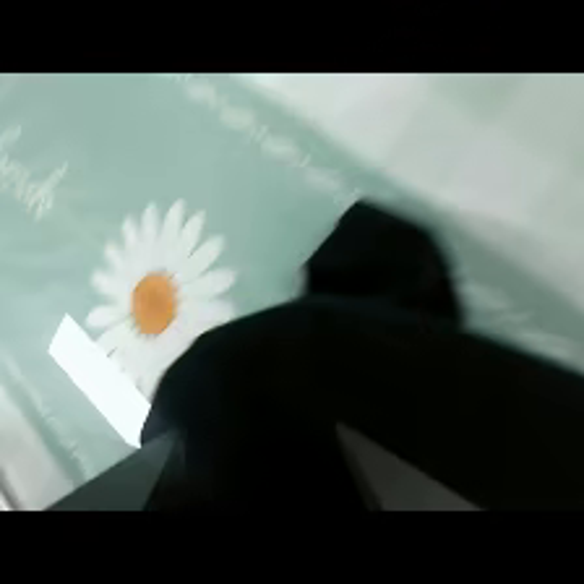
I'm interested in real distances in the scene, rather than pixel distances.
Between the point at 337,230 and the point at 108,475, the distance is 20.4 centimetres.
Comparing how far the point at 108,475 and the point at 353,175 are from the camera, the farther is the point at 353,175.
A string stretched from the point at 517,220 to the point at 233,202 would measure 16.1 centimetres.
